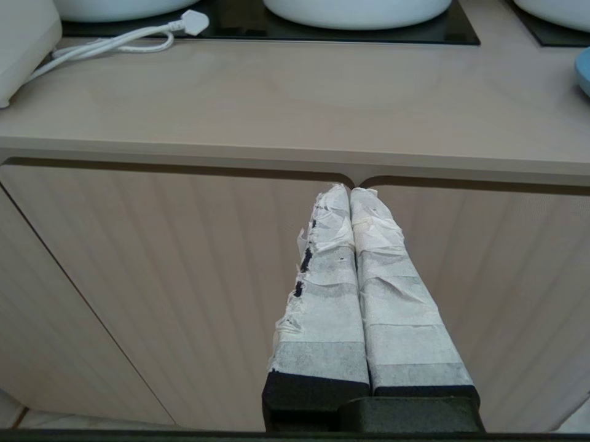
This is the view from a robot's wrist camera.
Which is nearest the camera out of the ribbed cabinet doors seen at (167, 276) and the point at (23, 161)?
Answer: The point at (23, 161)
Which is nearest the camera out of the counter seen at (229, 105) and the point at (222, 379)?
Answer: The counter seen at (229, 105)
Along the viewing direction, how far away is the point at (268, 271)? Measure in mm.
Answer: 537 millimeters
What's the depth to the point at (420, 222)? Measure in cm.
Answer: 44 centimeters
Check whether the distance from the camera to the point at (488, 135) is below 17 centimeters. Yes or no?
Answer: No
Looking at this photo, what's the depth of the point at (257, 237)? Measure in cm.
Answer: 49 centimeters
